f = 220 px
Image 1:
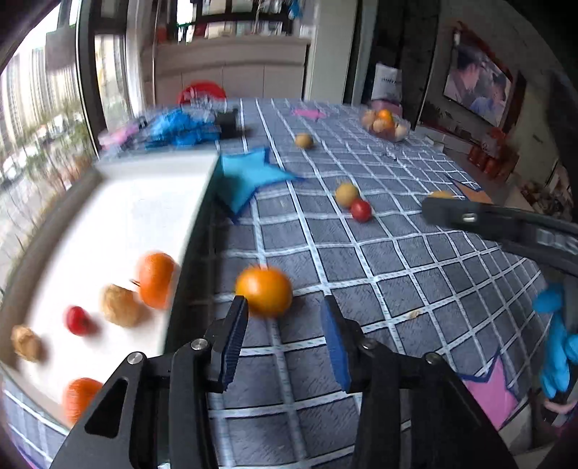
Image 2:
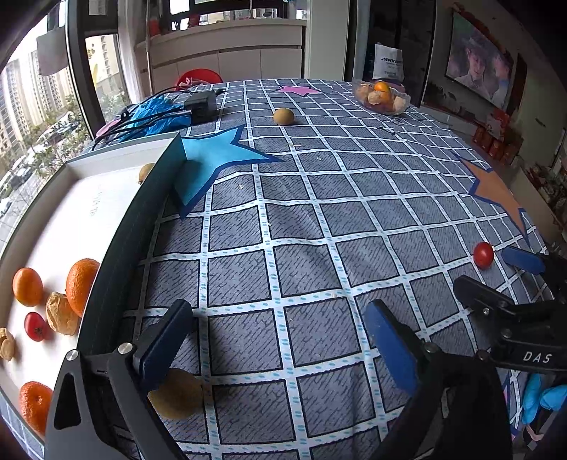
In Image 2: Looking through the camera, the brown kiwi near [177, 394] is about 7 centimetres away.
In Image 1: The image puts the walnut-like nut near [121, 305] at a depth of 11 centimetres.
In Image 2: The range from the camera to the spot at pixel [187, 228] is 15 centimetres.
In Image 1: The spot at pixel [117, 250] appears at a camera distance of 16 centimetres.
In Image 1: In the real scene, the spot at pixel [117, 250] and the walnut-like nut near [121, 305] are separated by 8 centimetres, point to point.
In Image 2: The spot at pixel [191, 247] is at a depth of 14 centimetres.
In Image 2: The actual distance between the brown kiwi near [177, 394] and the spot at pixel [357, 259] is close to 13 centimetres.
